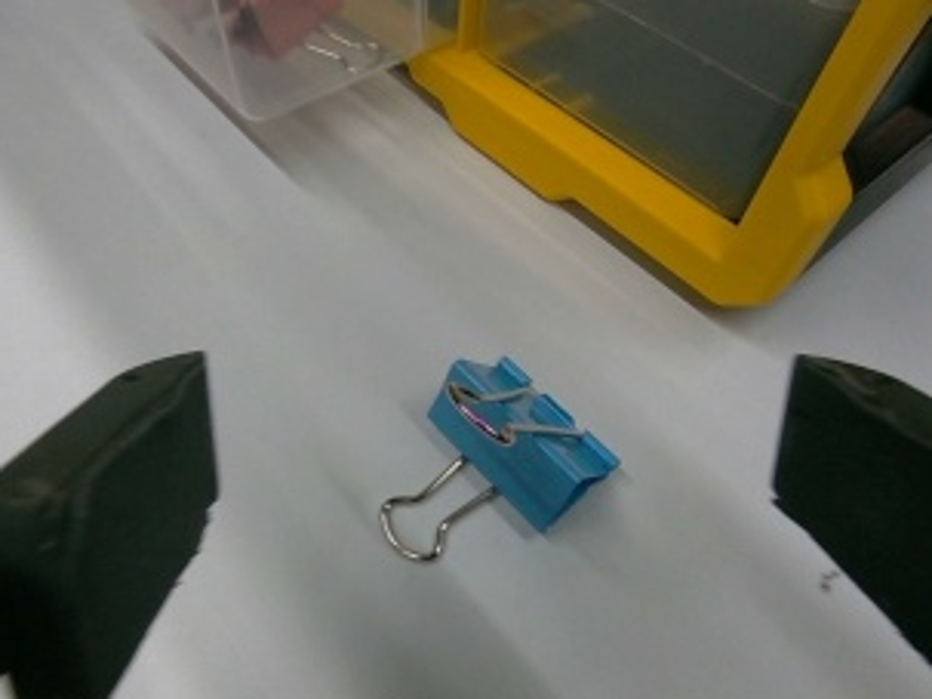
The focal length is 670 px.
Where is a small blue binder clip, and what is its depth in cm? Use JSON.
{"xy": [509, 429], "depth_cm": 15.7}
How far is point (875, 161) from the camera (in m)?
0.166
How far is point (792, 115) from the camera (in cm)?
15.9
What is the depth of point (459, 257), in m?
0.213
